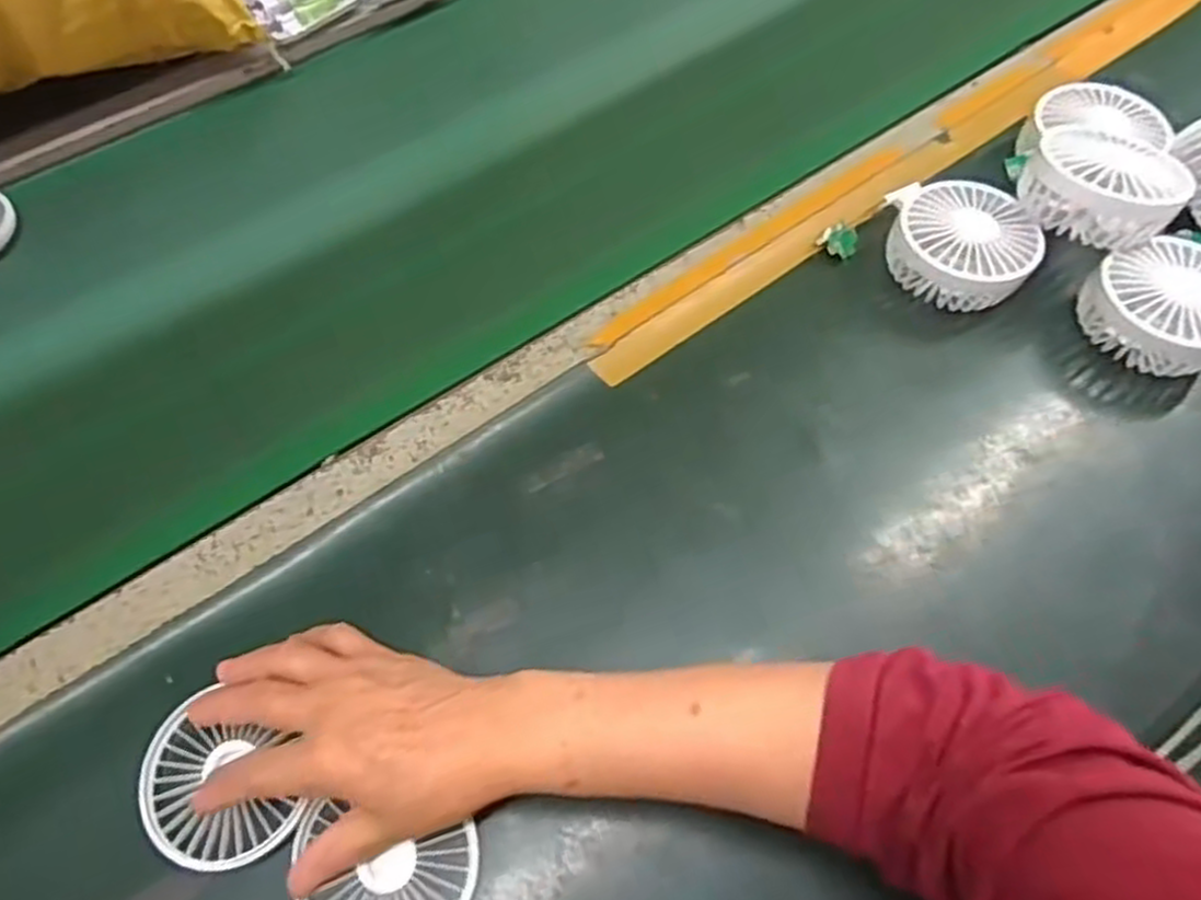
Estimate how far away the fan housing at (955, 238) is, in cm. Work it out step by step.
Opposite edges: (885, 246), (1046, 246)
Physical size ≈ 11.0 cm
Size in the image = 1046 - 885 = 161 px
Focal length ≈ 810 px
Depth = focal length × physical size / size in the image = 810 × 11.0 / 161 = 55.3 cm
